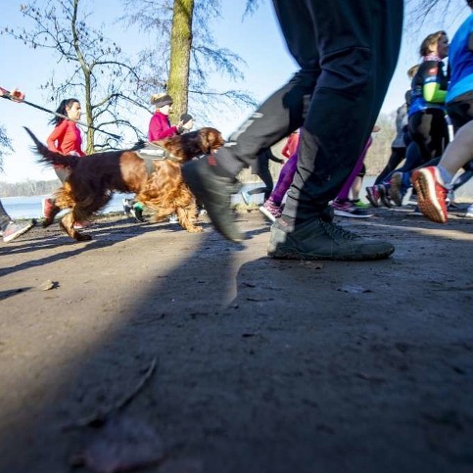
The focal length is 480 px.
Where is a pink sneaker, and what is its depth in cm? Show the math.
Pixel: (431, 194)
Edges: (422, 167), (440, 222)
Apparent size = √((440 − 422)² + (222 − 167)²) = 58 px
Actual size ≈ 21.6 cm
Distance from the camera = focal length × actual size / apparent size = 480 × 21.6 / 58 = 178.8 cm
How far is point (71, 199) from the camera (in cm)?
303.3
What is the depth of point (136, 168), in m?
3.073
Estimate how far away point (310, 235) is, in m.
1.687
